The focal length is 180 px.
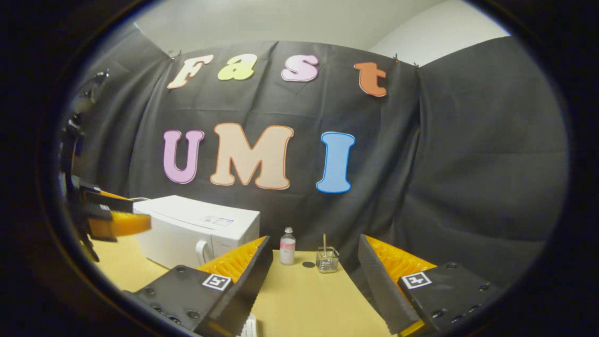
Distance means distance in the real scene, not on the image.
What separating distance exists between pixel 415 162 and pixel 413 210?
0.286 m

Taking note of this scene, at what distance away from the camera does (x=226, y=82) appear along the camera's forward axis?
751 millimetres

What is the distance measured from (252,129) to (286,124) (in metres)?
0.160

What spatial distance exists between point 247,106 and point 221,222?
60.0 cm

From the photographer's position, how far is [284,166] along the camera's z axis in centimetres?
74.6

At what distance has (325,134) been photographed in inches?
29.85

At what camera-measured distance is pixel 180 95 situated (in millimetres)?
724

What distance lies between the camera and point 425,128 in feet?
2.340

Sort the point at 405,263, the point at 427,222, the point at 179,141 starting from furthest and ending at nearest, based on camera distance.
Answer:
1. the point at 179,141
2. the point at 427,222
3. the point at 405,263

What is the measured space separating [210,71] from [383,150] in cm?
109.1

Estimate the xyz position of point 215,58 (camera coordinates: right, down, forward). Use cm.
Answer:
(-55.1, -77.0, 74.9)

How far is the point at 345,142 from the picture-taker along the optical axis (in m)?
0.761

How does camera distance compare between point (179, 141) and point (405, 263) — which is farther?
point (179, 141)

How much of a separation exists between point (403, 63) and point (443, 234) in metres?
1.156

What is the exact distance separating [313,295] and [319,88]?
1.004 meters

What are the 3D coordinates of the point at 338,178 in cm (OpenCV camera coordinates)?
(17.9, 5.0, 75.9)

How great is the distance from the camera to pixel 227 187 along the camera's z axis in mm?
732

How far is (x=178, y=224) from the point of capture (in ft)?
1.164

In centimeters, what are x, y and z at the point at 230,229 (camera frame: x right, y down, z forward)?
(-19.0, 18.7, 41.0)

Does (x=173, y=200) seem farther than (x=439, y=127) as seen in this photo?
No

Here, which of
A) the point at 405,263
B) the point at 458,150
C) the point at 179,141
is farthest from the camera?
the point at 179,141

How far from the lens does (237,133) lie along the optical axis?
74.1 centimetres

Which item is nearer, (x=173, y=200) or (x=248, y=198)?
(x=173, y=200)
